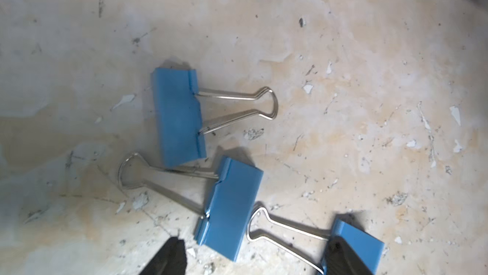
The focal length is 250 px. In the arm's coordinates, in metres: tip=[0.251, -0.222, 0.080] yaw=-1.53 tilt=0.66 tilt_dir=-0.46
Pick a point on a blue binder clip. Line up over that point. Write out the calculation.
Blue binder clip: at (176, 90)
Going straight down, the gripper lands at: (227, 206)
Error right in the image ≈ -0.030 m
Error up in the image ≈ 0.064 m
Image right, in the arm's axes = (cos(yaw), sin(yaw)) = (cos(-1.53), sin(-1.53)) = (0.041, -0.999)
Image up, in the arm's axes = (-sin(yaw), cos(yaw)) = (0.999, 0.041)
Move = error right · image right + error up · image up = -0.030 · (0.041, -0.999) + 0.064 · (0.999, 0.041) = (0.063, 0.033) m
Goal = tip + move = (0.251, -0.222) + (0.063, 0.033) = (0.314, -0.189) m
Distance to move = √(0.063² + 0.033²) = 0.071 m
Lined up before the move (within 0.02 m)? 0.071 ≥ 0.02, so no
